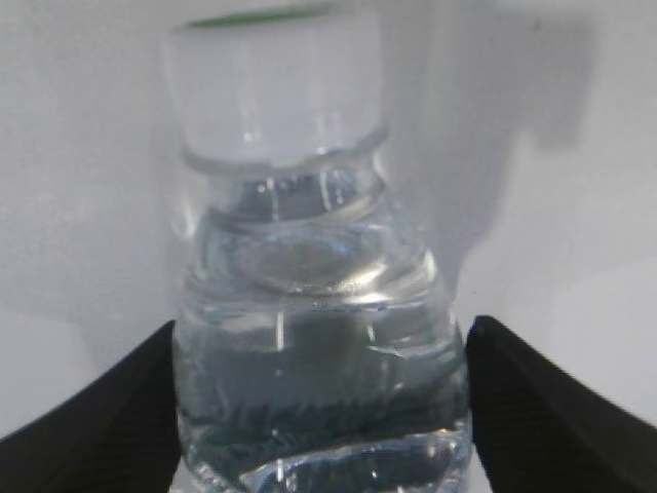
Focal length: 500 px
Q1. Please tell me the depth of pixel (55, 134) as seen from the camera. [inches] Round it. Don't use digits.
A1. four inches

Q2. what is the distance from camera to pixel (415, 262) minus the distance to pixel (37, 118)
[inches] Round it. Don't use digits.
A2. one inch

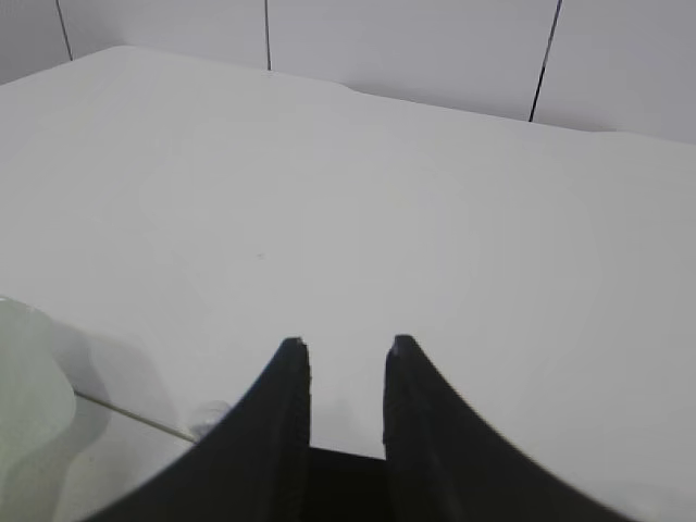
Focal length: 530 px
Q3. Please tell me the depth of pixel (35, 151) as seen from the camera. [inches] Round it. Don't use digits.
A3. twenty-three inches

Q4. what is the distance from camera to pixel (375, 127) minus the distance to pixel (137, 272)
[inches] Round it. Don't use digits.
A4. ten inches

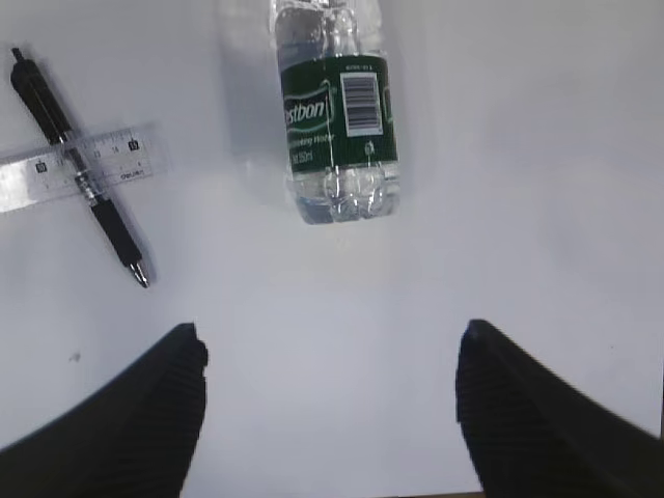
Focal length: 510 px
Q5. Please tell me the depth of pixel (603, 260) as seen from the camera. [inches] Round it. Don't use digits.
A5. fourteen inches

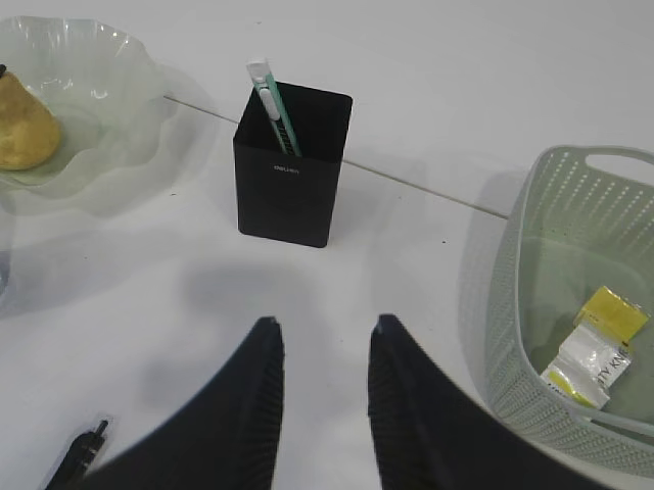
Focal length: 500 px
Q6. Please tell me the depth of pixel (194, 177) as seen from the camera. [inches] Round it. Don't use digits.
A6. eighteen inches

